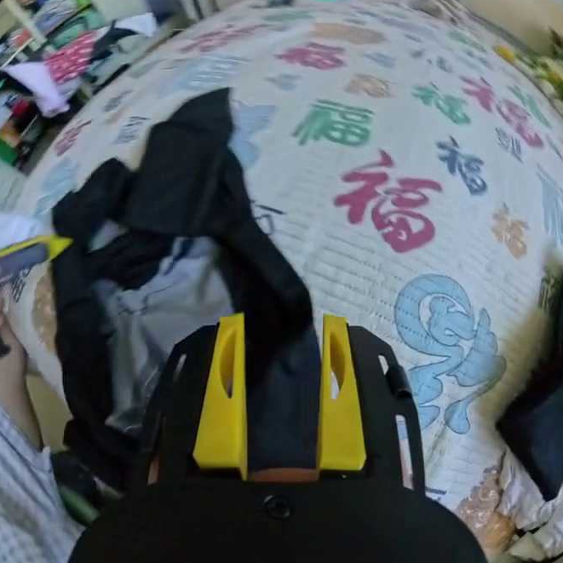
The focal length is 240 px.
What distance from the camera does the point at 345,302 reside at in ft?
0.78

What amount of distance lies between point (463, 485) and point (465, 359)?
16.8 centimetres

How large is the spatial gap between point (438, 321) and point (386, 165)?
7.92 inches

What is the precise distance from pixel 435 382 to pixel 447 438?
7.1 cm

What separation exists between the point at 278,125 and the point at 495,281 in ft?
1.18

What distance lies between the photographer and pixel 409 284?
0.24 meters

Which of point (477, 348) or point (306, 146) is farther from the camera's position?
point (306, 146)

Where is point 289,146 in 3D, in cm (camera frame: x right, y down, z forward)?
(1.0, -18.5, 30.5)

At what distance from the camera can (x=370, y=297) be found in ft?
0.78

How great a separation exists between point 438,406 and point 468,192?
0.28 m

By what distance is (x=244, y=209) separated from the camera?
0.27 meters

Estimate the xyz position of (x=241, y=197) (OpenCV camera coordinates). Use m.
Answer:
(-0.047, -0.101, 0.277)

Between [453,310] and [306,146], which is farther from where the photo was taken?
[306,146]

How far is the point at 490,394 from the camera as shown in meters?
0.20

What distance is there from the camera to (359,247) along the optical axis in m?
0.25

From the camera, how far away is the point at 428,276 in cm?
23.7

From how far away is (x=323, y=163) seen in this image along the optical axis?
28.9 centimetres

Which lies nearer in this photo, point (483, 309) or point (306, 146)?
point (483, 309)

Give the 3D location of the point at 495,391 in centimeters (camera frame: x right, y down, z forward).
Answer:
(25.8, 11.8, 19.6)

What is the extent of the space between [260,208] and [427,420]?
0.30 metres

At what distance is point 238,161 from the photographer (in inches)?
11.72
